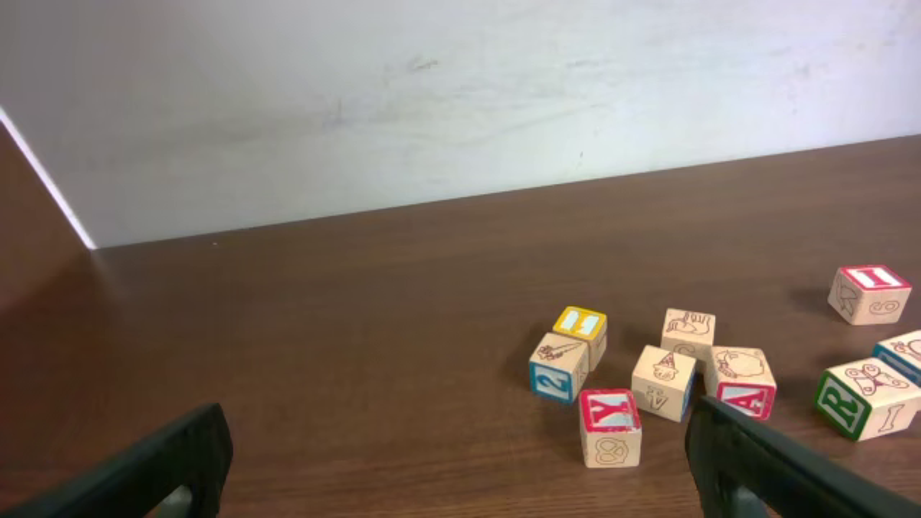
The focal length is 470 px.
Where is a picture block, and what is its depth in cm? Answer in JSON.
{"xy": [868, 297], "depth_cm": 31.3}
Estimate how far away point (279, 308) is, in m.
0.459
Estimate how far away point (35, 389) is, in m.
0.403
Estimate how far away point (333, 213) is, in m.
0.638
